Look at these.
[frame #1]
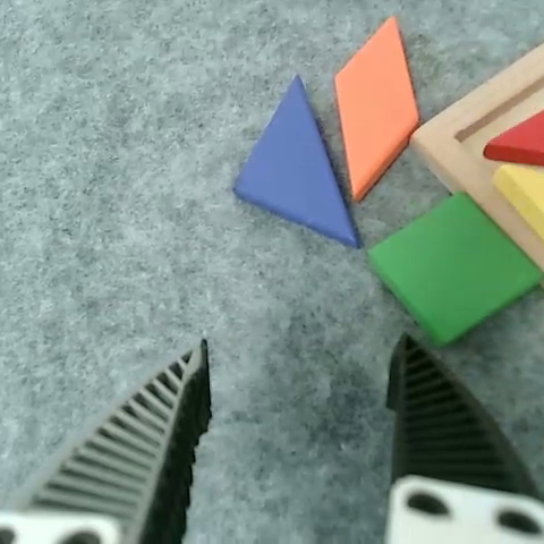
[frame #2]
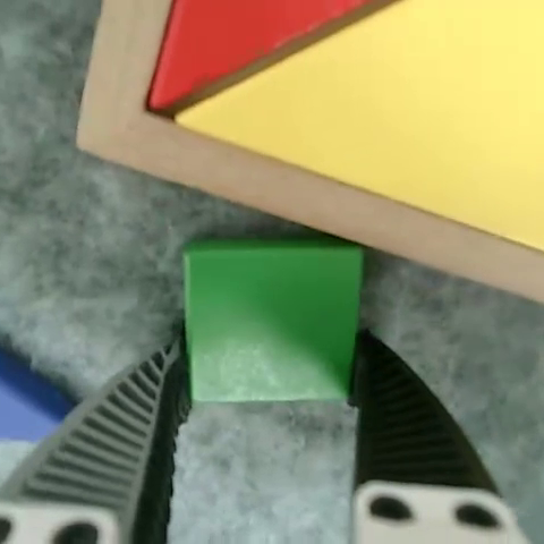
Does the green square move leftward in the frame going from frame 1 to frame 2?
yes
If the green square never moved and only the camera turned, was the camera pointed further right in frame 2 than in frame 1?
yes
